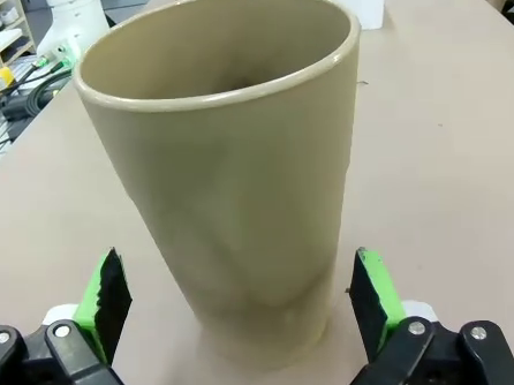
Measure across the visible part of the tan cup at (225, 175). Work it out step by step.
True size ≈ 6.9 cm
Opposite edges: (114, 166), (344, 185)
Size in the image = √((344 - 114)² + (185 - 166)²) = 231 px
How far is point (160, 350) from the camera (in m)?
0.20
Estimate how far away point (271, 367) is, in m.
0.18
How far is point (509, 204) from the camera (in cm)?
23.5
